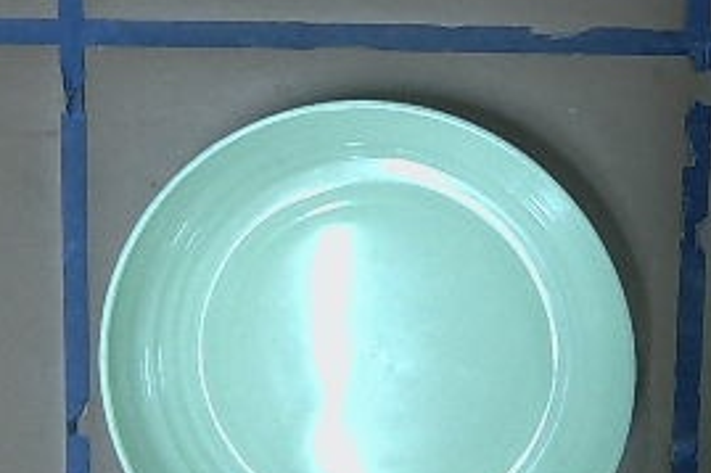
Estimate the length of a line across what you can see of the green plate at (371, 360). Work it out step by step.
Physical span ≈ 20.9 cm
Opposite edges: (101, 364), (635, 364)
Span in pixels = 635 - 101 = 534 px
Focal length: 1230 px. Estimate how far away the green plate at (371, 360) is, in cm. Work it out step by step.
Depth = focal length · physical span / span in pixels = 1230 · 20.9 / 534 = 48.1 cm
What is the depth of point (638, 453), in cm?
48.7
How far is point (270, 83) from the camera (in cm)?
47.7
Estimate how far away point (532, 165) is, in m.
0.467
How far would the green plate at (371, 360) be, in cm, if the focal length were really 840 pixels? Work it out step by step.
Depth = focal length · physical span / span in pixels = 840 · 20.9 / 534 = 32.9 cm
